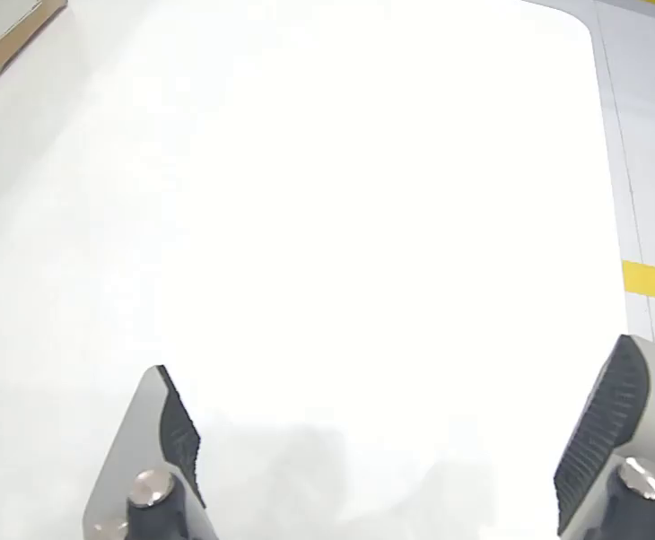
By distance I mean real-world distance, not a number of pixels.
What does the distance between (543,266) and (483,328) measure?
6.1cm

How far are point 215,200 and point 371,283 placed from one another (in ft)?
0.344

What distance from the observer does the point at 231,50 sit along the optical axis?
347 mm

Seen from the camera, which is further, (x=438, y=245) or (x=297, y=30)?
(x=297, y=30)

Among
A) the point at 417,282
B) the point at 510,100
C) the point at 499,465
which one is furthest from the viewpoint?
the point at 510,100

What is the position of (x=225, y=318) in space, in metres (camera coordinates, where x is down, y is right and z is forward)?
(0.027, -0.052, 0.233)

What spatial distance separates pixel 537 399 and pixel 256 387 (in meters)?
0.141

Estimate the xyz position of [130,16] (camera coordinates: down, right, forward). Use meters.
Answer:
(-0.189, -0.148, 0.367)

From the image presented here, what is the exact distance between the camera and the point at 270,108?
1.035 ft

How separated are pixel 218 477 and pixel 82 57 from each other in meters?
0.304

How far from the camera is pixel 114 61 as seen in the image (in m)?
0.339

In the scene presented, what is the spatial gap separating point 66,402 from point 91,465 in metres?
0.033

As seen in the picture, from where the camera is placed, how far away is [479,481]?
0.606 ft

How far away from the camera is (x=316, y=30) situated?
0.362 meters

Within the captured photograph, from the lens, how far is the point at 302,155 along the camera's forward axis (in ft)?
0.960

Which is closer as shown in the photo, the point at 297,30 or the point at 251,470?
the point at 251,470

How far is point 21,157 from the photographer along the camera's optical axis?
0.960 feet

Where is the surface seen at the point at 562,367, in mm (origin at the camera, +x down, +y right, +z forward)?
(53, 124, 214)

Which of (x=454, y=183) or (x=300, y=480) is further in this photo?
(x=454, y=183)

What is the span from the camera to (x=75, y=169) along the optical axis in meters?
0.287

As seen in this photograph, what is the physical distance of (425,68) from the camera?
0.342 m

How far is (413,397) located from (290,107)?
0.706 ft

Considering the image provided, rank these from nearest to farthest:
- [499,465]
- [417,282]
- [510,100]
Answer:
1. [499,465]
2. [417,282]
3. [510,100]
